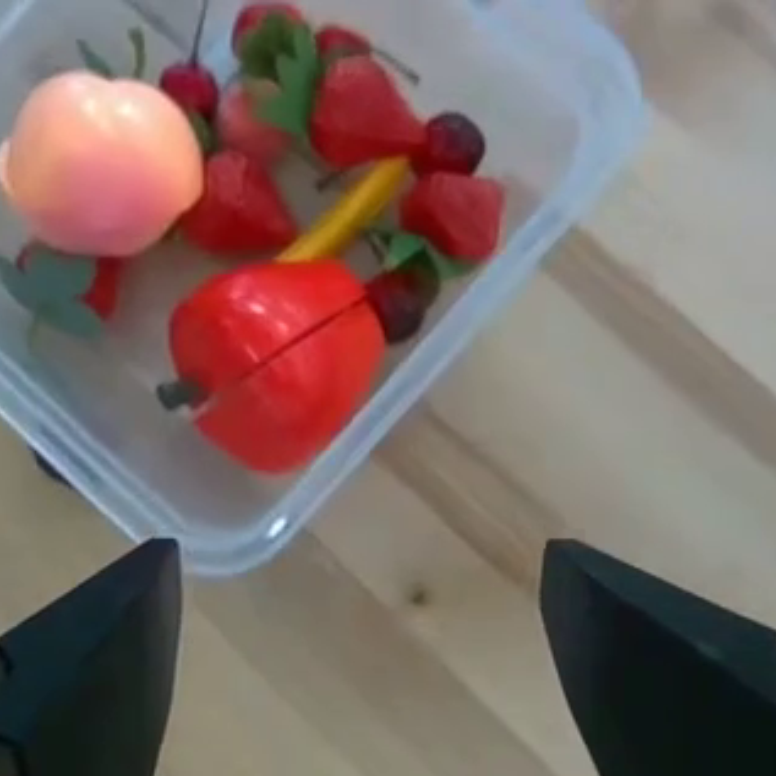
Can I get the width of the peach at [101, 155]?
5.0 centimeters.
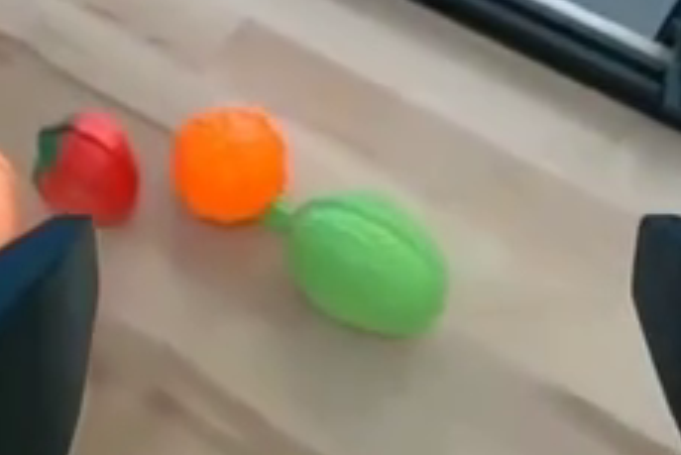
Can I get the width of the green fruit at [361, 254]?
5.7 centimeters.
